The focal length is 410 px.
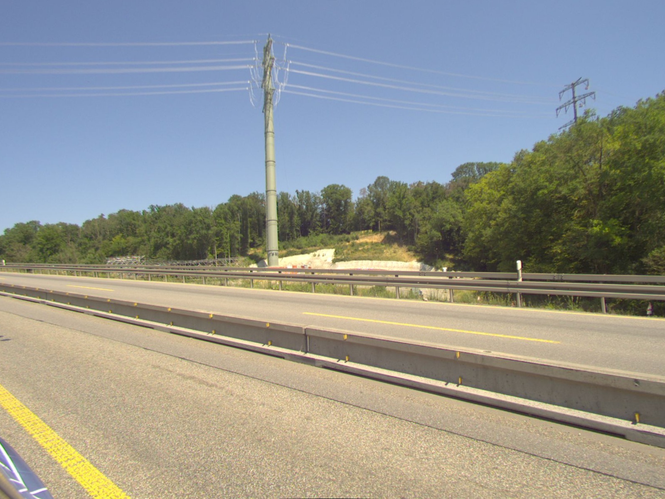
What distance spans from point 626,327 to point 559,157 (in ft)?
165

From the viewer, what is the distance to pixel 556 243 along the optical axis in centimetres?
5278

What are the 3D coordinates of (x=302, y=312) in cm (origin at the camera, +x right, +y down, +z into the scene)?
(-78, 161, 1098)

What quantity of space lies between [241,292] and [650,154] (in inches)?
1935

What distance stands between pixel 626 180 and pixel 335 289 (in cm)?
4408

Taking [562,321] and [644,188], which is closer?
[562,321]

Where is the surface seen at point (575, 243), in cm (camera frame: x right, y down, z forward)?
(3512, -85, 5992)

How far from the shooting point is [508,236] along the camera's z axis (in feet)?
210

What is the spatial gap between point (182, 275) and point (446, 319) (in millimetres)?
17161

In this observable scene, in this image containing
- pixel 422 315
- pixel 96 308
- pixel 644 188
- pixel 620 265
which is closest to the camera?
pixel 422 315

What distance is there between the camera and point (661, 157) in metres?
41.0

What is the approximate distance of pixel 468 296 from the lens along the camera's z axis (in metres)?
13.2

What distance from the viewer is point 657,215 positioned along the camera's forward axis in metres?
42.5

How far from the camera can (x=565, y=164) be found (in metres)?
50.7

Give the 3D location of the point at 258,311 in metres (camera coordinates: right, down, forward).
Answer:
(-1.99, 1.62, 11.18)

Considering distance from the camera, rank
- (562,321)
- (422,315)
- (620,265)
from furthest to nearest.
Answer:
(620,265) → (422,315) → (562,321)

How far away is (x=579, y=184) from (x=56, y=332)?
180ft

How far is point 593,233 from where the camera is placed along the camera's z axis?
154ft

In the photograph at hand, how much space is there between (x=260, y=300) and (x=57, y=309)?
6015 mm

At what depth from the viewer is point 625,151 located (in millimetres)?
46668

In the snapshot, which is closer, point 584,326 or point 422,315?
point 584,326

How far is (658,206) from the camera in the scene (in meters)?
43.9

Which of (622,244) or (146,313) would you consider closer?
(146,313)
